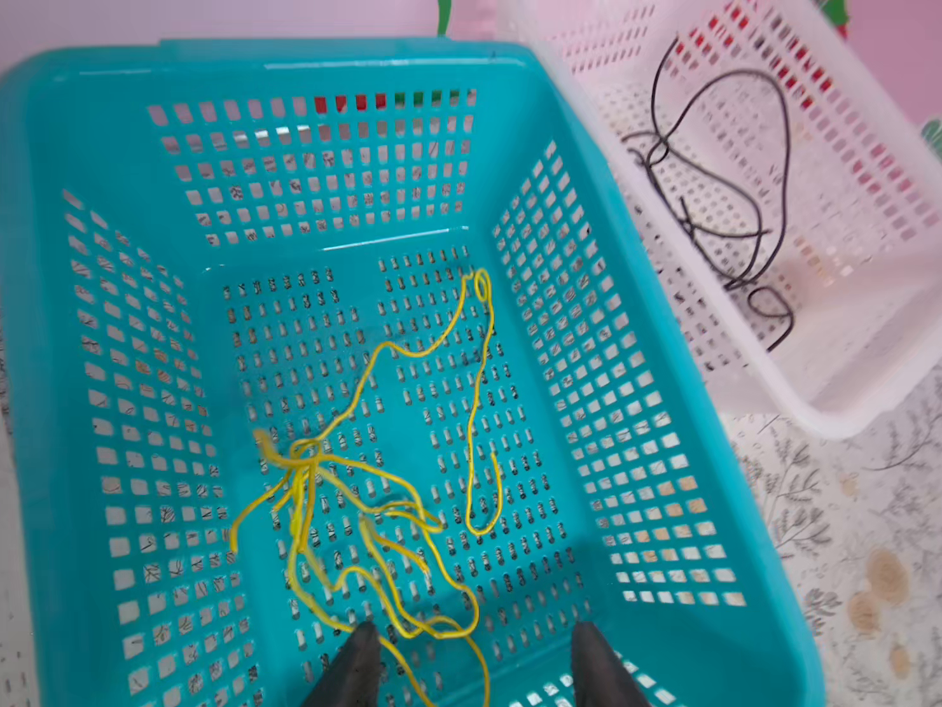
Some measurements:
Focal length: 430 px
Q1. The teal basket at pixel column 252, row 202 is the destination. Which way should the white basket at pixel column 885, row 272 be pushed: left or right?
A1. Left.

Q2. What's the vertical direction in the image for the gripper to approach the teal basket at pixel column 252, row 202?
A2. Up.

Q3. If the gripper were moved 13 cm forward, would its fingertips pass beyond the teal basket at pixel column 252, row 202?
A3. Nope.

